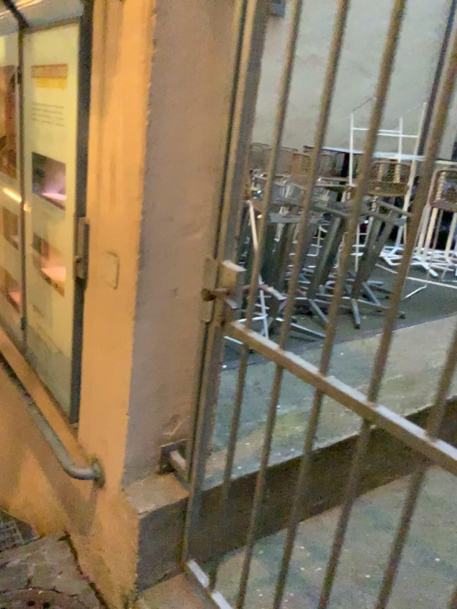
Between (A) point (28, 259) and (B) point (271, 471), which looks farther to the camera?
(A) point (28, 259)

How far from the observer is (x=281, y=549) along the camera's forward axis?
176 cm

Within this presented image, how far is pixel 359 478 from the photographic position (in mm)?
2076

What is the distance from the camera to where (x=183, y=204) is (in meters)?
1.36

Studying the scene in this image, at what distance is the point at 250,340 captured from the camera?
48.1 inches

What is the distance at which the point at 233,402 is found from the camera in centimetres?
130

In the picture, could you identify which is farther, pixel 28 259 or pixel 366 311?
pixel 366 311

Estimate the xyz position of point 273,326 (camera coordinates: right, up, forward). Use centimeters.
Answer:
(26, -16, 281)

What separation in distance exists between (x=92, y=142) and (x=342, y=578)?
1592 millimetres

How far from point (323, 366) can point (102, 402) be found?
2.37 feet

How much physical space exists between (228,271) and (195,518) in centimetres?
83

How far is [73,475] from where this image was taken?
1.68 m

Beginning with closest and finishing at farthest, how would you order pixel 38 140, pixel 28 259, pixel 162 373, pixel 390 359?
pixel 162 373 < pixel 38 140 < pixel 28 259 < pixel 390 359

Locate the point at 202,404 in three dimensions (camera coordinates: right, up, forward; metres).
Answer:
(-0.07, -0.29, 1.39)

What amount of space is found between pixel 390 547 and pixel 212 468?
773 millimetres

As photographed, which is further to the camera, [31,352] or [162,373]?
[31,352]

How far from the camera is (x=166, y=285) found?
4.64 ft

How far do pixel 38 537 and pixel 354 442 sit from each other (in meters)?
1.44

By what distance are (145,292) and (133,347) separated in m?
0.16

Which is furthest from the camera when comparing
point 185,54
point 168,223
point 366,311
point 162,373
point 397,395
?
point 366,311

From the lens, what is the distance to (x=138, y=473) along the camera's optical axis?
156 centimetres

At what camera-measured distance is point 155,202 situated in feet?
4.29

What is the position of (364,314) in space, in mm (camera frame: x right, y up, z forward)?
(917, -109, 3393)
